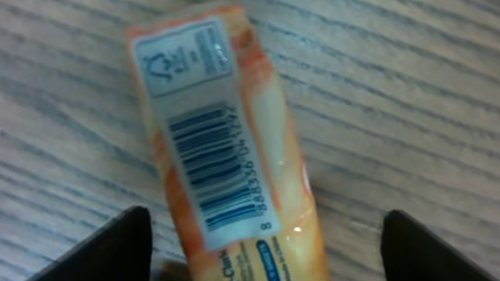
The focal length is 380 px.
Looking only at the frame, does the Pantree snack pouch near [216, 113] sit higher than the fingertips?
Yes.
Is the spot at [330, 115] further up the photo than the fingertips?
Yes.
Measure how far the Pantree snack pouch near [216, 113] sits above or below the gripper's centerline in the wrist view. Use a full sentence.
The up/down offset of the Pantree snack pouch from the tool axis, in the end effector's frame, is 3.8 cm up.
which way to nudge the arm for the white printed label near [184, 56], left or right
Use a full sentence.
The side of the gripper that the white printed label near [184, 56] is on is the left.
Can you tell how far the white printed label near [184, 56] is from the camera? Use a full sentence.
The white printed label near [184, 56] is at a depth of 6.8 cm.
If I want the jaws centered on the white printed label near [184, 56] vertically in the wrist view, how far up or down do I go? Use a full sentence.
On the wrist cam picture, the white printed label near [184, 56] is away from where the fingers aim, vertically, by 4.8 cm up.
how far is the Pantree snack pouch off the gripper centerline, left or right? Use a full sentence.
To line the gripper up with the Pantree snack pouch, it needs to move 1.0 cm left.
